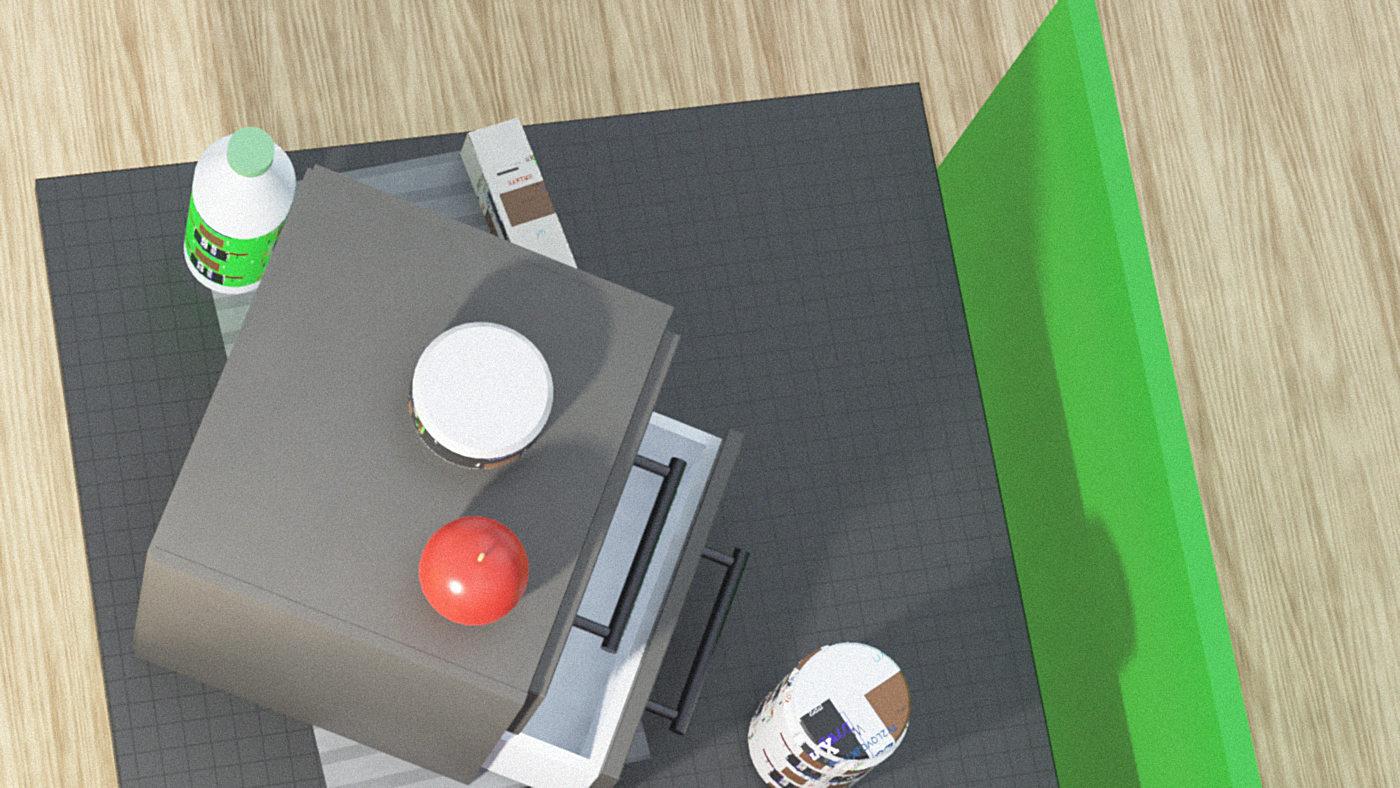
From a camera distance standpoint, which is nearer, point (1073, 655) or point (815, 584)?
point (815, 584)

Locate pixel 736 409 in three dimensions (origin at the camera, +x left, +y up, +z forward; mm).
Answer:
(-25, -11, 2665)

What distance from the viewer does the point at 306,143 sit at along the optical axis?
330.0 centimetres

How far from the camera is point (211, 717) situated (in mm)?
2543

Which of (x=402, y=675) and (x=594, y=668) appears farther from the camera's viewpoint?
(x=594, y=668)

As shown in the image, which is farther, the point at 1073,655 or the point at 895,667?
the point at 1073,655

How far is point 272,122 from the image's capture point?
330.0cm

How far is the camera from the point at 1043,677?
2.900m

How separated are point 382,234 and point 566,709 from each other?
39.4 cm

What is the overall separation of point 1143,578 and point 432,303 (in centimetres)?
58.2

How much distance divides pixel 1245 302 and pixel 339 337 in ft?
4.232

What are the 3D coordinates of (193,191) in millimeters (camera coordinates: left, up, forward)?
(331, 132, 2503)

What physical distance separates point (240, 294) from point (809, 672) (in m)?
0.484

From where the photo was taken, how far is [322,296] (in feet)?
7.678

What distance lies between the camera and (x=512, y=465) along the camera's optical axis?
2332 millimetres

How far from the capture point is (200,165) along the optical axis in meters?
2.488

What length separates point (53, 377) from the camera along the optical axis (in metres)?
3.206
